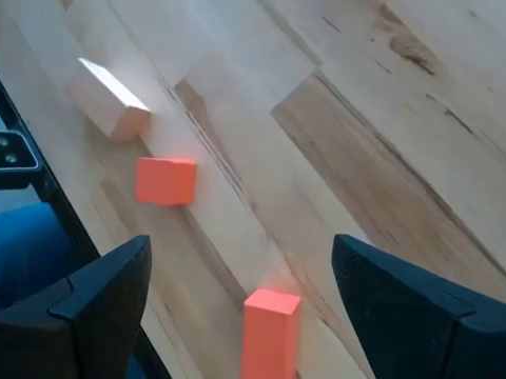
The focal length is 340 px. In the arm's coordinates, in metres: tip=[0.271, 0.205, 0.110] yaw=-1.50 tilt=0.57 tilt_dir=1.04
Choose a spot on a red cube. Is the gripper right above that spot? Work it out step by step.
Red cube: pixel (167, 180)
Going straight down, the gripper lands at: (318, 212)
Offset right in the image ~ -0.092 m
Offset up in the image ~ 0.020 m
Image right, in the arm's axes = (cos(yaw), sin(yaw)) = (cos(-1.50), sin(-1.50)) = (0.071, -0.997)
Image up, in the arm's axes = (-sin(yaw), cos(yaw)) = (0.997, 0.071)
Move = offset right * image right + offset up * image up = -0.092 * (0.071, -0.997) + 0.020 * (0.997, 0.071) = (0.013, 0.093) m
New position = tip + move = (0.271, 0.205) + (0.013, 0.093) = (0.284, 0.298) m
Length of the move = sqrt(0.013**2 + 0.093**2) = 0.094 m
Lined up (within 0.02 m)? 0.094 >= 0.02, so no
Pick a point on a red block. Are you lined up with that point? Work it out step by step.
Red block: pixel (270, 322)
Going straight down, the gripper lands at: (318, 212)
Offset right in the image ~ -0.019 m
Offset up in the image ~ -0.062 m
Image right, in the arm's axes = (cos(yaw), sin(yaw)) = (cos(-1.50), sin(-1.50)) = (0.071, -0.997)
Image up, in the arm's axes = (-sin(yaw), cos(yaw)) = (0.997, 0.071)
Move = offset right * image right + offset up * image up = -0.019 * (0.071, -0.997) + (-0.062) * (0.997, 0.071) = (-0.063, 0.015) m
New position = tip + move = (0.271, 0.205) + (-0.063, 0.015) = (0.208, 0.220) m
Length of the move = sqrt((-0.063)**2 + 0.015**2) = 0.065 m
Lined up (within 0.02 m)? 0.065 >= 0.02, so no
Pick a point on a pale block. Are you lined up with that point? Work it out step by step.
Pale block: pixel (112, 100)
Going straight down, the gripper lands at: (318, 212)
Offset right in the image ~ -0.136 m
Offset up in the image ~ 0.076 m
Image right, in the arm's axes = (cos(yaw), sin(yaw)) = (cos(-1.50), sin(-1.50)) = (0.071, -0.997)
Image up, in the arm's axes = (-sin(yaw), cos(yaw)) = (0.997, 0.071)
Move = offset right * image right + offset up * image up = -0.136 * (0.071, -0.997) + 0.076 * (0.997, 0.071) = (0.066, 0.141) m
New position = tip + move = (0.271, 0.205) + (0.066, 0.141) = (0.337, 0.346) m
Length of the move = sqrt(0.066**2 + 0.141**2) = 0.156 m
Lined up (within 0.02 m)? 0.156 >= 0.02, so no
